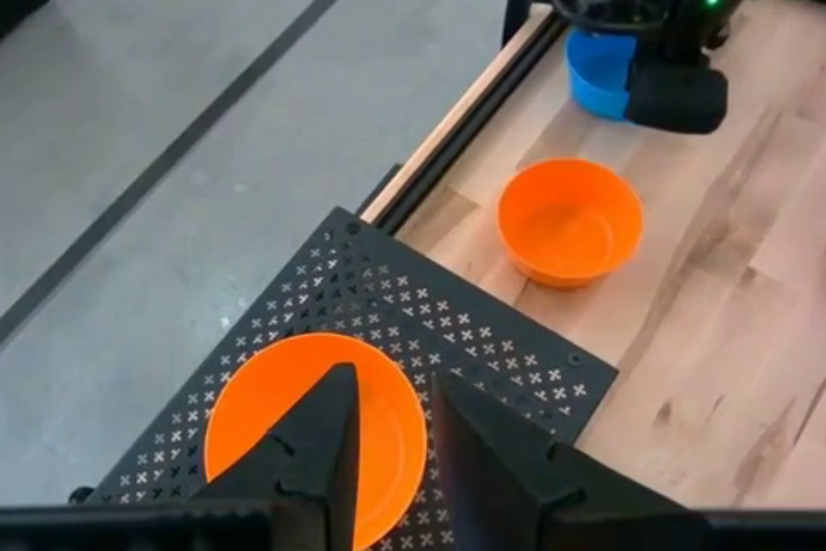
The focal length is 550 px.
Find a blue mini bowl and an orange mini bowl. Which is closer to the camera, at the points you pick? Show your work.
Blue mini bowl: at (599, 53), depth ≈ 56.6 cm
Orange mini bowl: at (569, 203), depth ≈ 50.9 cm
Depths: 50.9 < 56.6
Answer: orange mini bowl
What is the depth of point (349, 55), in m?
1.833
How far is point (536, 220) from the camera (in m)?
0.512
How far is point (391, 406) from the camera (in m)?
0.296
